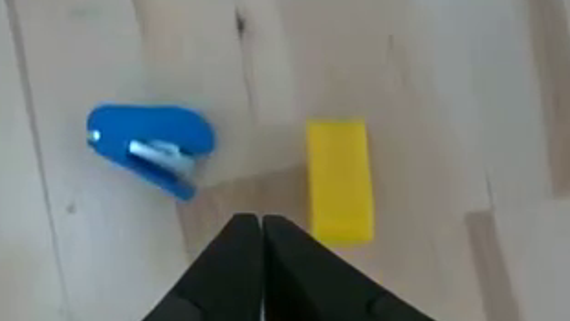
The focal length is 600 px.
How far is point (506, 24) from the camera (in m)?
0.188
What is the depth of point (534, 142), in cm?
18.7
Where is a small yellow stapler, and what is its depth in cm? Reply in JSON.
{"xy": [339, 182], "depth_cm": 17.1}
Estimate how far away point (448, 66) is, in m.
0.189
